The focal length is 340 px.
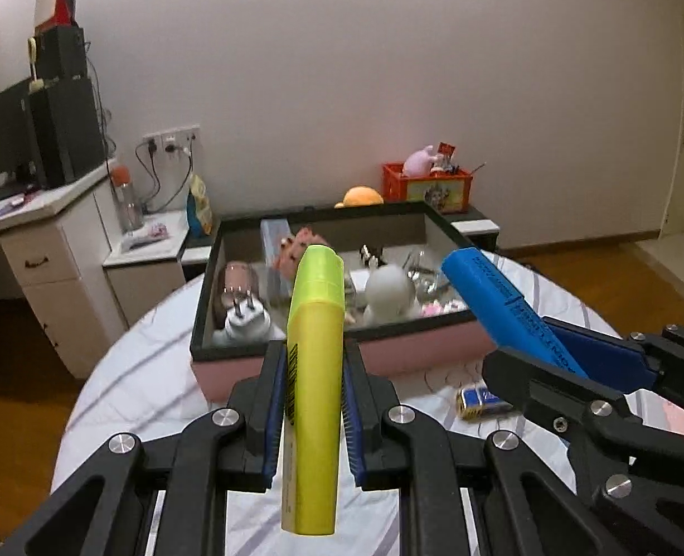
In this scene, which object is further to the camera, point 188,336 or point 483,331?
point 188,336

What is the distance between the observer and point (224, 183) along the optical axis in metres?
1.307

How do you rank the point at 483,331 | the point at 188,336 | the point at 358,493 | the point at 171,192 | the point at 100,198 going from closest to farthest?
the point at 358,493, the point at 483,331, the point at 188,336, the point at 100,198, the point at 171,192

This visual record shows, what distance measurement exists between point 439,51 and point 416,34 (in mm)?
124

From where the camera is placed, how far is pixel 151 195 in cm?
124.3

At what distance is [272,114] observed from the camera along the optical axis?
1.199m

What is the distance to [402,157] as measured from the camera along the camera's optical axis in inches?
55.05

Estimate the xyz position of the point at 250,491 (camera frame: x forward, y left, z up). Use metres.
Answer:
(0.068, 0.020, -0.051)

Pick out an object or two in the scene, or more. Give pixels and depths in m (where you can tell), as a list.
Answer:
- pink box (406,349): 0.266 m
- blue highlighter (500,302): 0.111 m
- pink block toy (297,249)
- white plug (241,322): 0.255 m
- white ball (389,288): 0.281 m
- striped tablecloth (138,386): 0.255 m

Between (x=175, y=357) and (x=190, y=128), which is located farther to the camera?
(x=190, y=128)

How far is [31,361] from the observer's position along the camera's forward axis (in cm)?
108.4

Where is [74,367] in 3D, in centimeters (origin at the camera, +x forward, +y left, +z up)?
(101.0, 103.2, -37.2)

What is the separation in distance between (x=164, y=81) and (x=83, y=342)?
102.9 centimetres

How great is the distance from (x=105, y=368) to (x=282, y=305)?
0.644ft

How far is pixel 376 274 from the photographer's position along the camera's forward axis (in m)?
0.290

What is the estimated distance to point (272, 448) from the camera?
0.075m

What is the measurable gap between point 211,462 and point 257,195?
1.392 metres

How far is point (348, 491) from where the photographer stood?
0.193 m
